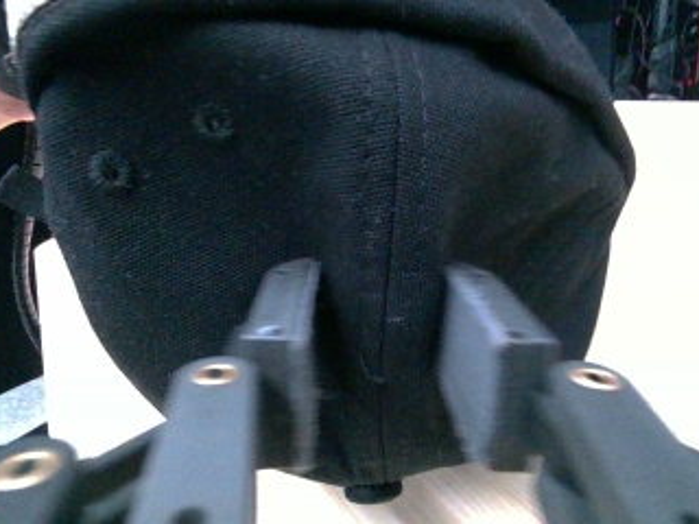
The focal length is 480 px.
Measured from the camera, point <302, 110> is 8.9 cm away.
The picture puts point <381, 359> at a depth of 9.6 cm.
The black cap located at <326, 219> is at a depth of 9.0 cm.
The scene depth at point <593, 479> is 5.2 cm.
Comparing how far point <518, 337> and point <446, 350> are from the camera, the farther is point <446, 350>.
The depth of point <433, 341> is 9.6 cm.
